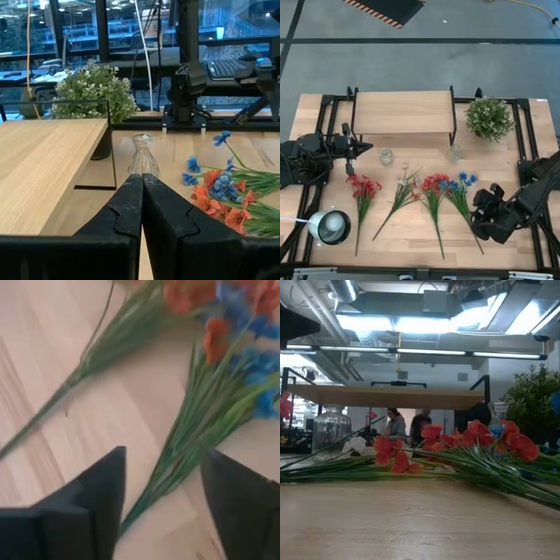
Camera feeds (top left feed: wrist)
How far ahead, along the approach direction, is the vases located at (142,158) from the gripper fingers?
Around 12.4 in.
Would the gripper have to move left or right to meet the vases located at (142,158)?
Right.
